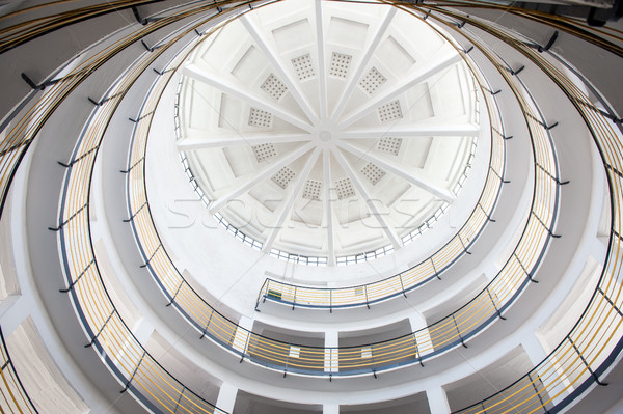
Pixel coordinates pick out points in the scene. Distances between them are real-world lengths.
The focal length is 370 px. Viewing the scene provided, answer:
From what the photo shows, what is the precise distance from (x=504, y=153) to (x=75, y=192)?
482 inches

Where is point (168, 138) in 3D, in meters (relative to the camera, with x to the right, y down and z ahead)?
(-6.02, -2.89, 15.59)

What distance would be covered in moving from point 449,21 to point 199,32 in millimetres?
5221

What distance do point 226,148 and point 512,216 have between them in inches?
520

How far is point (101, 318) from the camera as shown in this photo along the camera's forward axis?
10.7 metres

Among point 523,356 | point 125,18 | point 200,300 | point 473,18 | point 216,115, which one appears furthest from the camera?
point 216,115

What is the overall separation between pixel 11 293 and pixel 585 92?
37.8ft

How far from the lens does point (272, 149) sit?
19.6m

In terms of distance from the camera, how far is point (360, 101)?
18.1 meters

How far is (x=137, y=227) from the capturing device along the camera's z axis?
12523mm

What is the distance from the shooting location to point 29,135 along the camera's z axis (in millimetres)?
5992

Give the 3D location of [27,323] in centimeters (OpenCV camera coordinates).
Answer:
(-644, 264, 839)

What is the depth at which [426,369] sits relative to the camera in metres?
12.0

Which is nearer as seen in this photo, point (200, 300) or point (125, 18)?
point (125, 18)

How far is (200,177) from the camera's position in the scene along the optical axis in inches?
709

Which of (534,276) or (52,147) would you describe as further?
(534,276)

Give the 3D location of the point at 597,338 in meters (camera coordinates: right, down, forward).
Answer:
(7.18, 3.31, 9.28)

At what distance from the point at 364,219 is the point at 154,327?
12071 millimetres

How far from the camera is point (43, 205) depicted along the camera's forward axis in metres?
7.99

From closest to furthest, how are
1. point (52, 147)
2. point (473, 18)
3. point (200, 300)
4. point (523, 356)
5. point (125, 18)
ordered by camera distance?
point (125, 18) → point (473, 18) → point (52, 147) → point (523, 356) → point (200, 300)

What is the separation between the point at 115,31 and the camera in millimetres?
5195

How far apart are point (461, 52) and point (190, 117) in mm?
11680

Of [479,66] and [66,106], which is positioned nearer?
[66,106]
